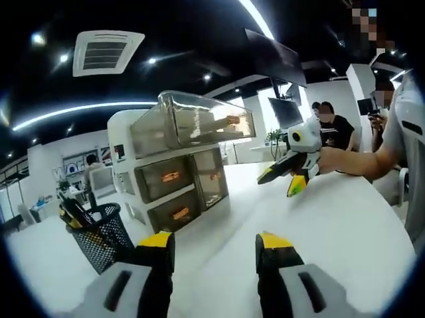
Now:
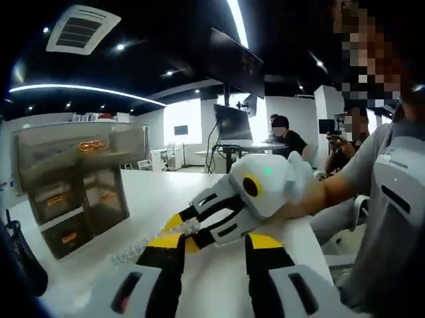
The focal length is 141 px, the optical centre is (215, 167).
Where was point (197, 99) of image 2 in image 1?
[239, 98]
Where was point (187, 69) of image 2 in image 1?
[222, 71]
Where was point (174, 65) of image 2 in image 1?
[208, 68]
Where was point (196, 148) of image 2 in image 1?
[246, 145]
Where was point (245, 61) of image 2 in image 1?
[282, 54]
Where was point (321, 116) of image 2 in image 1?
[358, 96]
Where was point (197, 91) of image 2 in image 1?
[237, 90]
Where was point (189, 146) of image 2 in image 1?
[239, 145]
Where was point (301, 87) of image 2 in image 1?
[333, 70]
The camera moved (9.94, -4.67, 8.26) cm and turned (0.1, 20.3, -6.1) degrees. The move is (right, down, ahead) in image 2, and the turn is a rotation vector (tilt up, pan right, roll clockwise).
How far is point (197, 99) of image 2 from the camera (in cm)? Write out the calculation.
In image 1: (239, 98)
Lens distortion: too large to triangulate
Depth ≈ 445.0 cm
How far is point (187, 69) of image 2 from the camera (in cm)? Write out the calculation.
In image 1: (222, 71)
Lens distortion: too large to triangulate
Depth ≈ 294.3 cm
